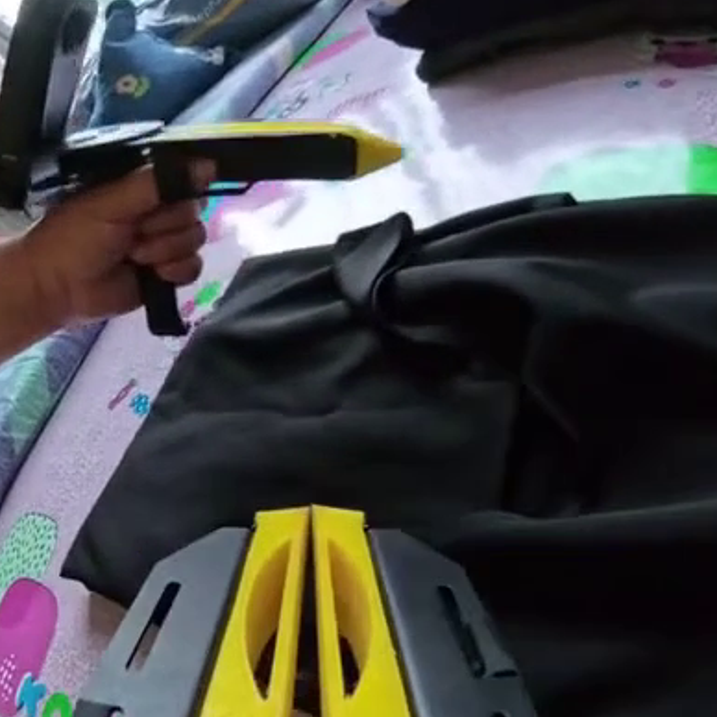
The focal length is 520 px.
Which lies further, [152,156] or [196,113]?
[196,113]

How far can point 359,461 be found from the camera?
0.251 metres

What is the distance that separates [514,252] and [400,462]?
135mm

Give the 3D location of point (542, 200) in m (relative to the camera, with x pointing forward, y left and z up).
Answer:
(0.302, -0.107, 0.096)

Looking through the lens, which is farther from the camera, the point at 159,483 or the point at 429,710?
the point at 159,483

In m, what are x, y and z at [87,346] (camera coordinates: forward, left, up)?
(0.634, 0.350, 0.032)

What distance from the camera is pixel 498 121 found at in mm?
447

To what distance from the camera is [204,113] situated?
3.033ft

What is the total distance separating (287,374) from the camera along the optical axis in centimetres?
33.0

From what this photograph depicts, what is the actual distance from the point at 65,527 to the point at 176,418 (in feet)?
0.575

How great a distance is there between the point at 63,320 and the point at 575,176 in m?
0.338

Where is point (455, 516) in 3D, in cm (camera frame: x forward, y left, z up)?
(20.9, -4.2, -6.4)

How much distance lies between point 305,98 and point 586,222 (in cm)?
64.6

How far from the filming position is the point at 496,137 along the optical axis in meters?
0.430

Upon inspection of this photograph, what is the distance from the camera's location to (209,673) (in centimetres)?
6.7

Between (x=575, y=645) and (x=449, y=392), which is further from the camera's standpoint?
(x=449, y=392)

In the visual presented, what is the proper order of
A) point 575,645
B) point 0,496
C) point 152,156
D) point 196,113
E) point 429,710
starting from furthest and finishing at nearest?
point 196,113
point 0,496
point 152,156
point 575,645
point 429,710

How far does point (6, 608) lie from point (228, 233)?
470 millimetres

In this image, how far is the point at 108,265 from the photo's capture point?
0.262m

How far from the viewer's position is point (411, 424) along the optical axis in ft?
0.820

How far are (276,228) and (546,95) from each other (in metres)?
0.286

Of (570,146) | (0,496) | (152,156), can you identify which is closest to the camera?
(152,156)

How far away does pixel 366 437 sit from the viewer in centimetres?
25.8
